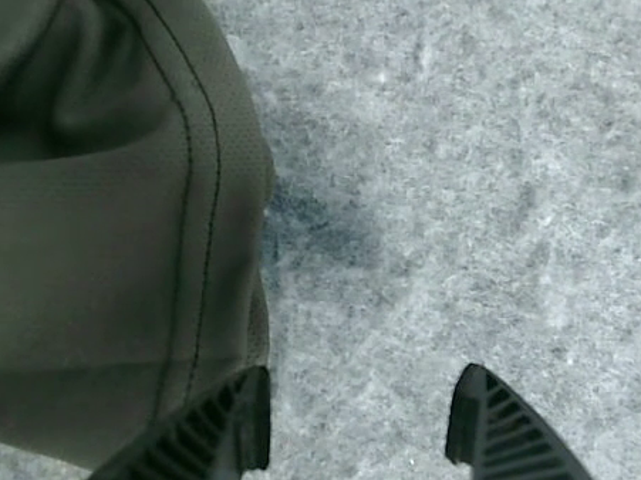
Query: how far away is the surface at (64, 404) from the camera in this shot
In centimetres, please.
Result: 14.1 centimeters.
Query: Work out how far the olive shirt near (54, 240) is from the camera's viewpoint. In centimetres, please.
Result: 13.9 centimeters.
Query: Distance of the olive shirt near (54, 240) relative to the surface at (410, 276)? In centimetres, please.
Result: 8.8 centimeters.
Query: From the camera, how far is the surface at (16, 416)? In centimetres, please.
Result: 14.0 centimeters.
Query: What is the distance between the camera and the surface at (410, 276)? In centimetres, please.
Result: 17.4 centimeters.
